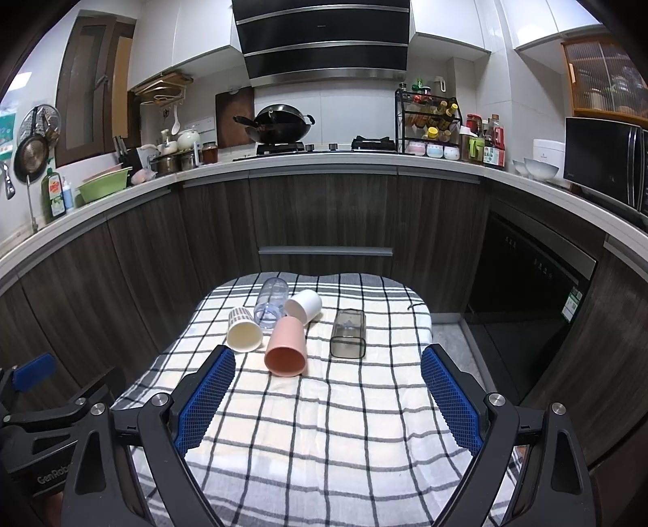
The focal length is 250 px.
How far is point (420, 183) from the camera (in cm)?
87.6
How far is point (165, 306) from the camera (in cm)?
93.4
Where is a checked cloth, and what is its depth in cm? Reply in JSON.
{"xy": [343, 443], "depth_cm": 30.7}
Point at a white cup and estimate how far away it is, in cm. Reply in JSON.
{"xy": [304, 306], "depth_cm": 52.0}
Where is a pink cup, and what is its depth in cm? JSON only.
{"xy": [284, 359], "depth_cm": 43.5}
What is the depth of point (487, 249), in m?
0.878
